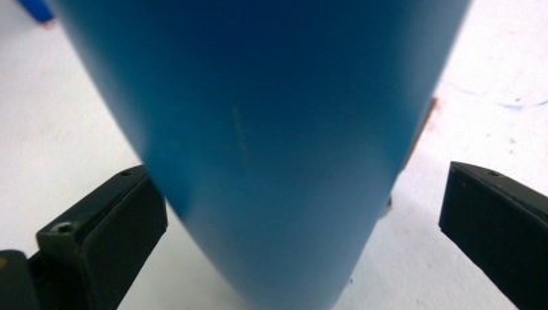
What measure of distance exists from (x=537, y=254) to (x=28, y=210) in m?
0.225

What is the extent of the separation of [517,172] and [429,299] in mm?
88

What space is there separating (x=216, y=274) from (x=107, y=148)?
0.112 metres

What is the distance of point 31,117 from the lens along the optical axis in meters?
0.211

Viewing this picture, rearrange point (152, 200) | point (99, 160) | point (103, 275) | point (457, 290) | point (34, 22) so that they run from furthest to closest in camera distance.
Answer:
point (34, 22), point (99, 160), point (457, 290), point (152, 200), point (103, 275)

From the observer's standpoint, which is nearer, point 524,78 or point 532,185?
point 532,185

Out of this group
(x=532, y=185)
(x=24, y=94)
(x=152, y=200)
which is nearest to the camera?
(x=152, y=200)

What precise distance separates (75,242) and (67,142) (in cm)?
17.2

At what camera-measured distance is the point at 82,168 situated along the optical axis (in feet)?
0.594

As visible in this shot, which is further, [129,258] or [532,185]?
[532,185]

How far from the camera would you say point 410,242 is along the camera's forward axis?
0.139 m

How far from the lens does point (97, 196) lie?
0.232 feet

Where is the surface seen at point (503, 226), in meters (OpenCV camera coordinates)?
(0.057, 0.018, 0.071)

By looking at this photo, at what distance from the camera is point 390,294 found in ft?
0.417

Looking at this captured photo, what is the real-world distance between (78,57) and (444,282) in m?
0.306

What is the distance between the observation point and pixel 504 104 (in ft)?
0.594

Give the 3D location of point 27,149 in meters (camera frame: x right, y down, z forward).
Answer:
(-0.164, -0.004, 0.194)

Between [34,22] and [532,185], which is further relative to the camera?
[34,22]

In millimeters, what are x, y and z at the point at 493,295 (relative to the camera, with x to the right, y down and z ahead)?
(94, 60, 124)

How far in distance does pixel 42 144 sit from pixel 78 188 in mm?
53

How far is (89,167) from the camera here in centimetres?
18.1

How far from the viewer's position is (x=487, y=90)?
0.618ft

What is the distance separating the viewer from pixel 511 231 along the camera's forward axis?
6.9cm
